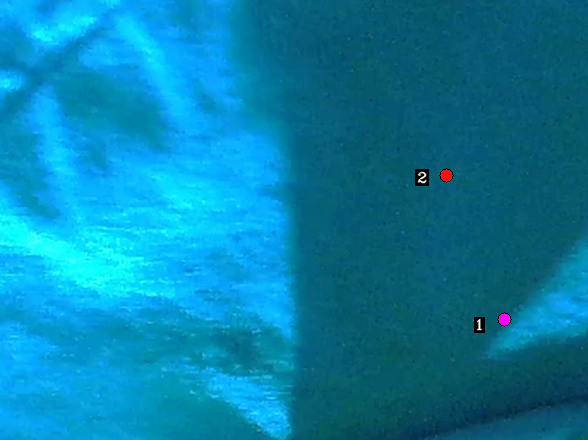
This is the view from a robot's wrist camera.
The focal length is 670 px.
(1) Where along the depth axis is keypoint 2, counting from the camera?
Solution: about 6.8 centimetres
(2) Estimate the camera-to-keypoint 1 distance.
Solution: about 7.1 centimetres
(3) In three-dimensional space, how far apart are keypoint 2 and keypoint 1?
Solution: about 1.8 centimetres
